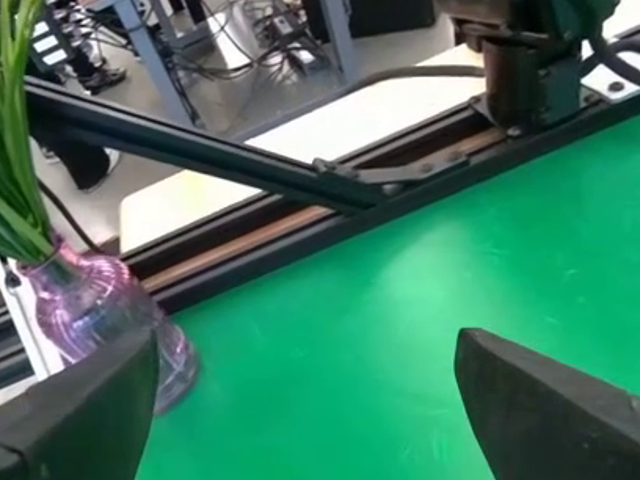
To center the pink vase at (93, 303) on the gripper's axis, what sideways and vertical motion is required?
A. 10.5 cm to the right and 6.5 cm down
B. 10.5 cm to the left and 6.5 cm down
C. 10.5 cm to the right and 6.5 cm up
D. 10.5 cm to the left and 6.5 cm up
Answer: B
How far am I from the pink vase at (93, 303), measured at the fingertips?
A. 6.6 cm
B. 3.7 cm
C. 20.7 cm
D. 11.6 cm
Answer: C
